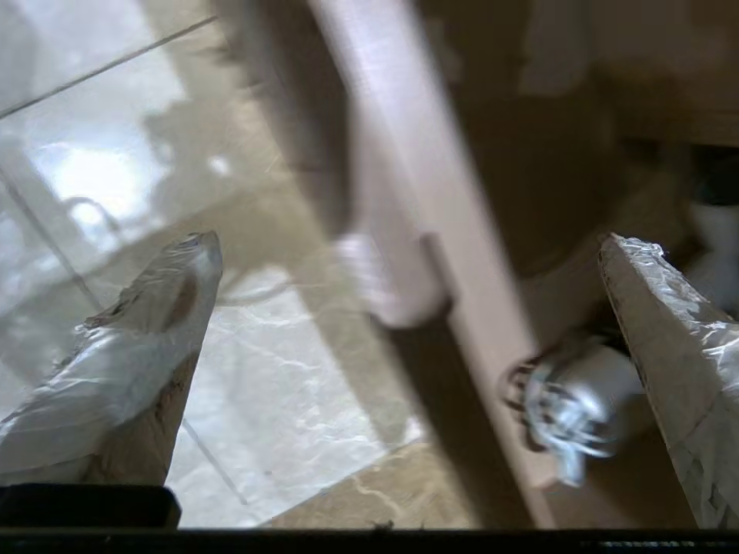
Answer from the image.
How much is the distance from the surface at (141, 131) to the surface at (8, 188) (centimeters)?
My estimate is 13.2 cm.
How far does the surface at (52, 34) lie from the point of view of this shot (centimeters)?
It's 41.9 cm away.
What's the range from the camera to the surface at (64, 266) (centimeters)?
I'd estimate 47.9 cm.
